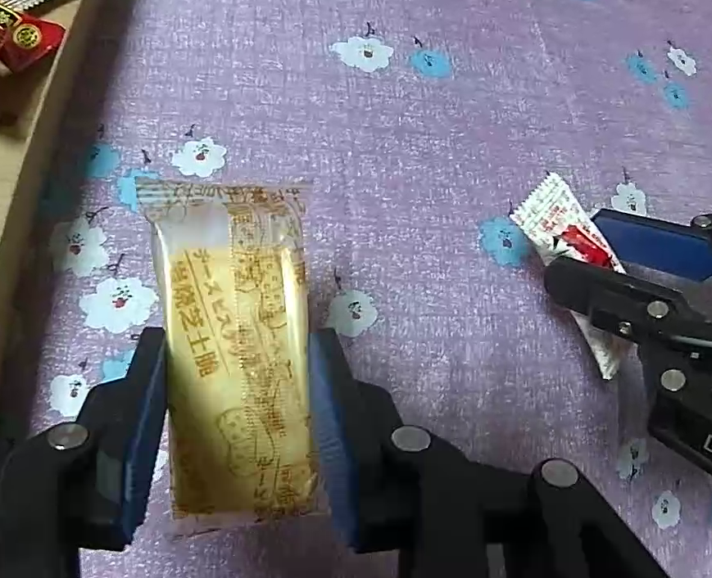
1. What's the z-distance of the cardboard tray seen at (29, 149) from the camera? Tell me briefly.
That's 14.2 cm.
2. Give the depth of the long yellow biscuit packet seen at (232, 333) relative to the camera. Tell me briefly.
It's 11.8 cm away.
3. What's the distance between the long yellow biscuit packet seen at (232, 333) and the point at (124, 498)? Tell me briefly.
Roughly 5.5 cm.
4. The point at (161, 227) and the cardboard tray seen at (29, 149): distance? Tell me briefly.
About 7.7 cm, straight-line.
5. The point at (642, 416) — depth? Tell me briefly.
19.6 cm or so.
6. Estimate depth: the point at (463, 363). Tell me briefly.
Roughly 18.7 cm.
